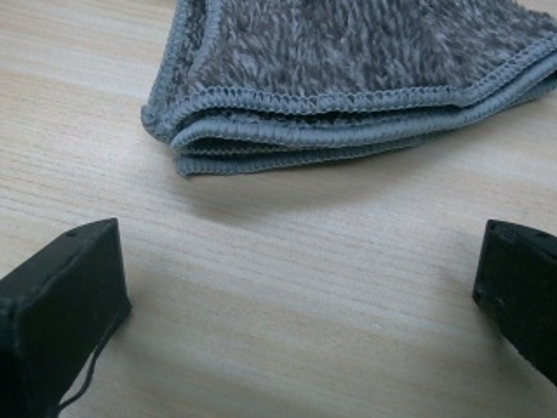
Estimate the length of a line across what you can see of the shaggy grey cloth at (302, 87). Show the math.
Real size ≈ 13.0 cm
Endpoints: (154, 87), (554, 87)
Size in pixels = 554 − 154 = 400 px
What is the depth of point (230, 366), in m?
0.09
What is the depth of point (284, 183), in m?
0.12
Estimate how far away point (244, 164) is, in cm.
11.4
